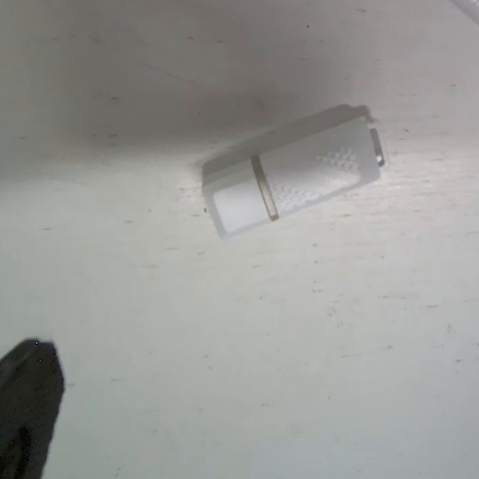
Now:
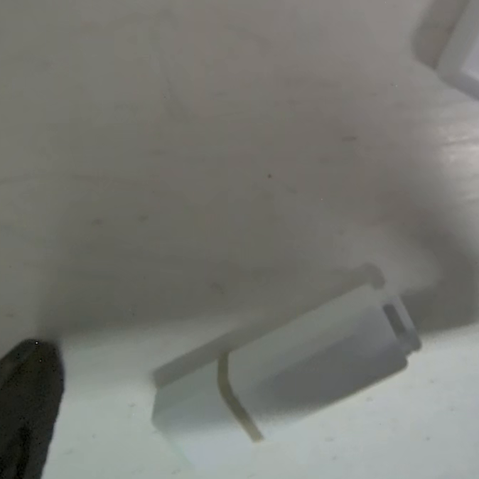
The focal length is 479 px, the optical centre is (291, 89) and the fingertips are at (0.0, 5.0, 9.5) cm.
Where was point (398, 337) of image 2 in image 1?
[377, 157]
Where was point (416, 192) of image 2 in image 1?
[398, 57]
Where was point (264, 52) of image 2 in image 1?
out of view
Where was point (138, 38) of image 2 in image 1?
out of view
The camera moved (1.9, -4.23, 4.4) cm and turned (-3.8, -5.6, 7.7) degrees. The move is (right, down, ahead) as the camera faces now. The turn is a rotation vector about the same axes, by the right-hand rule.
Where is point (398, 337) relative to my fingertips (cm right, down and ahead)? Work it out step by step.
In image 1: (377, 157)
Lens distortion: small
Without the rotation = (377, 157) rotated by (3.8, 5.6, -7.7) degrees = (432, 111)
Parallax in y = 111 - 337 = -226 px
Pixels from centre = 111 - 89 = 22 px
Depth = (focal length * move down - pixels from centre * move ahead) / parallax = (479 * (-4.23) - 22 * 4.4) / (-226) = (-2026.17 - 96.8) / (-226) = -2122.97 / (-226) = 9.4 cm
Right of the camera ~ 2.1 cm
Down from the camera ~ 4.6 cm
From the fingertips = (right, down, depth) - fingertips = (2.1, 4.6, 9.4) - (0.0, 5.0, 9.5) = (2.1, -0.4, -0.1) cm
Is that point where the fingertips would close? maybe
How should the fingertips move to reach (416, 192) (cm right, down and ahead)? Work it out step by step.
In image 1: (398, 57)
Lens distortion: small
Without the rotation = (398, 57) rotated by (3.8, 5.6, -7.7) degrees = (442, 6)
Parallax in y = 6 - 192 = -186 px
Pixels from centre = 6 - 89 = -83 px
Depth = (focal length * move down - pixels from centre * move ahead) / parallax = (479 * (-4.23) - (-83) * 4.4) / (-186) = (-2026.17 - (-365.2)) / (-186) = -1660.97 / (-186) = 8.9 cm
Right of the camera = (x - centre x) * depth / focal length = (416 - 291) * 8.9 / 479 = 2.3 cm
Down from the camera = (y - centre y) * depth / focal length = (192 - 89) * 8.9 / 479 = 1.9 cm
From the fingertips = (right, down, depth) - fingertips = (2.3, 1.9, 8.9) - (0.0, 5.0, 9.5) = (2.3, -3.1, -0.6) cm
Is that point where the fingertips would close? no
